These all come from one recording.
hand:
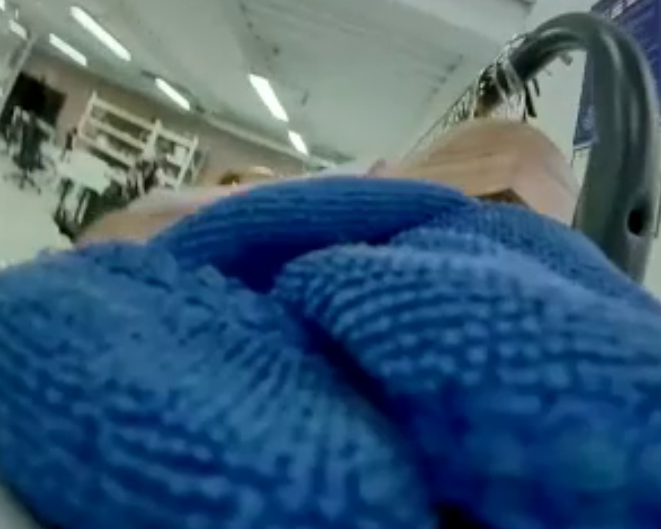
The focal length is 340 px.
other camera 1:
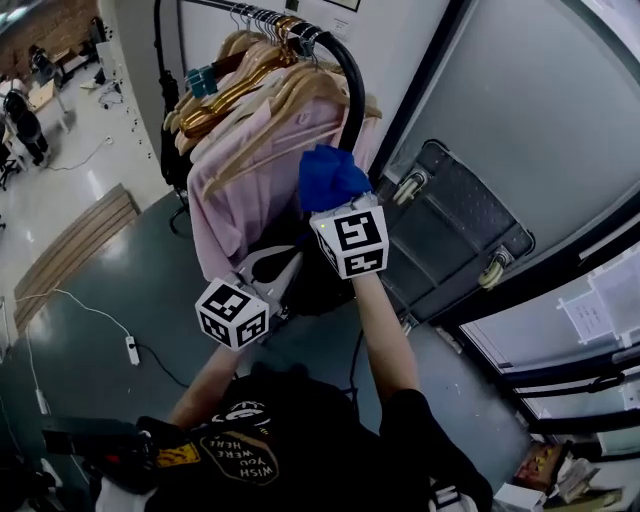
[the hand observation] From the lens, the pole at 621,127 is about 8.2 centimeters away.
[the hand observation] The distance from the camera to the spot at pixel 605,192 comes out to 8.6 centimeters.
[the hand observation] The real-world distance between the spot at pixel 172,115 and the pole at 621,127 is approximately 723.0 centimeters.
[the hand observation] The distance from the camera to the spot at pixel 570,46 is 12.8 centimeters.
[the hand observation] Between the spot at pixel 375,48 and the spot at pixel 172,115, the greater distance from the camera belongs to the spot at pixel 172,115.
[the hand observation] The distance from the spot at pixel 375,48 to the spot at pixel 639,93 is 259.9 centimeters.
